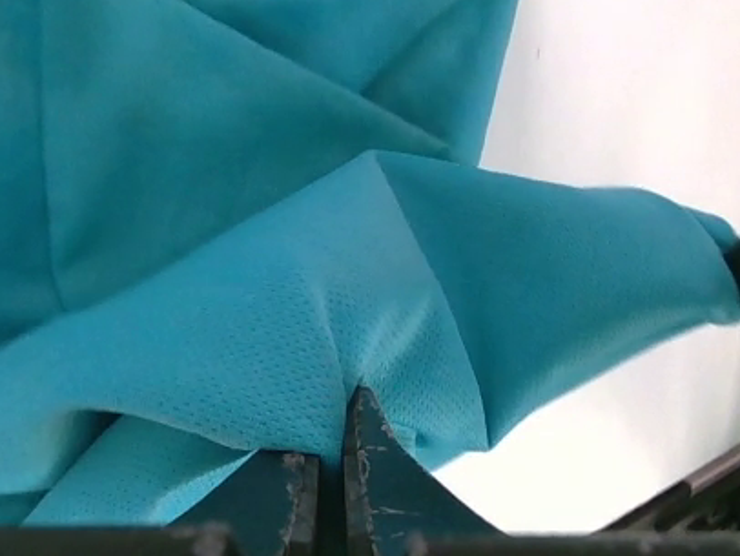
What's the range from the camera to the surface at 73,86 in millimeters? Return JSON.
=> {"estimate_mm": 171}
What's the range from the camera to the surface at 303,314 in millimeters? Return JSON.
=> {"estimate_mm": 125}
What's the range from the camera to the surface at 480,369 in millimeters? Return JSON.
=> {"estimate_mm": 161}
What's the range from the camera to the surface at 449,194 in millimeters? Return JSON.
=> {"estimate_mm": 165}
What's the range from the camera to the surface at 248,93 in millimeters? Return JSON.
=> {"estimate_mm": 188}
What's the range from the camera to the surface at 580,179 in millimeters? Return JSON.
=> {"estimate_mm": 306}
